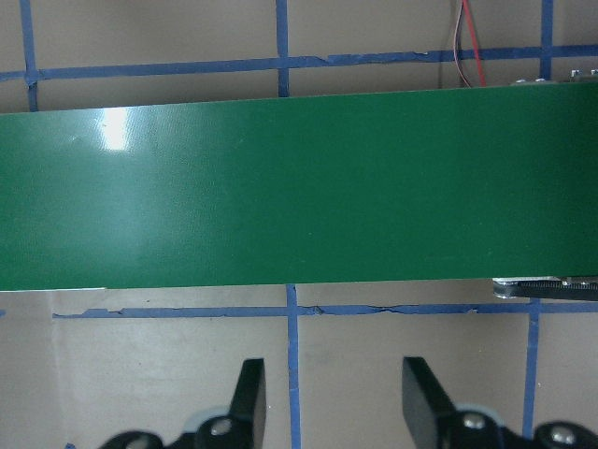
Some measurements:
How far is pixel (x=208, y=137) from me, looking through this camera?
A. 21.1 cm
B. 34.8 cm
B
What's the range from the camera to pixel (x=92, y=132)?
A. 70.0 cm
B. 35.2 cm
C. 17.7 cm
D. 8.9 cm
B
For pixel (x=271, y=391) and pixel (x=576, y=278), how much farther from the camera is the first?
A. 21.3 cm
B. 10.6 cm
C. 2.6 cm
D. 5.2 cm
B
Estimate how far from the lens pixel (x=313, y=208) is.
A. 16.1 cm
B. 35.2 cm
B
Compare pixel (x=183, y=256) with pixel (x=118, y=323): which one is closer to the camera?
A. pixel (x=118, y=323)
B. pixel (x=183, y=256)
B
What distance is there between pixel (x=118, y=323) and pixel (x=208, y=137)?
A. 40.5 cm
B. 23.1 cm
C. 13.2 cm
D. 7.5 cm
B
